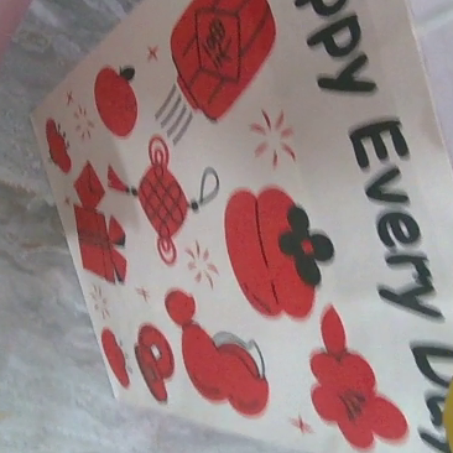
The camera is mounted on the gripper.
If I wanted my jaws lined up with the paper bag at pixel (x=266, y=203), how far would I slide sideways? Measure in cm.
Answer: right by 2.4 cm
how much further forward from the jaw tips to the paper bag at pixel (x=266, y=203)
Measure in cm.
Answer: 10.5 cm
